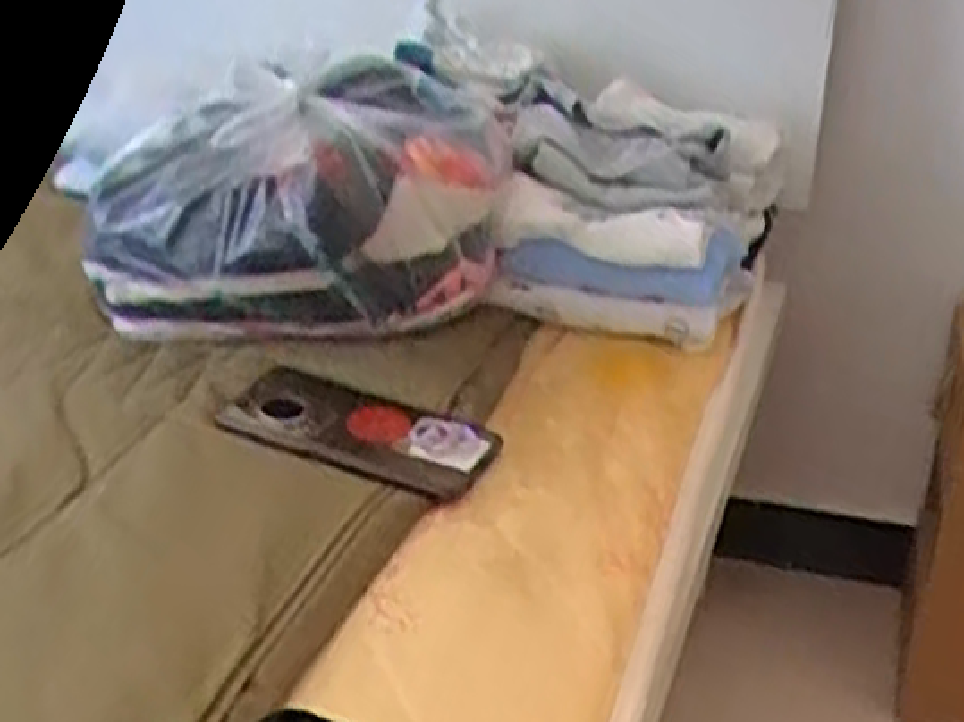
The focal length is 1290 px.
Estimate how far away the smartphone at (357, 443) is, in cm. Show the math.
Edge pixels: (242, 391), (484, 471)
Physical size across the line of sight ≈ 15.8 cm
Size in the image = √((484 - 242)² + (471 - 391)²) = 255 px
Distance = focal length × physical size / size in the image = 1290 × 15.8 / 255 = 79.9 cm
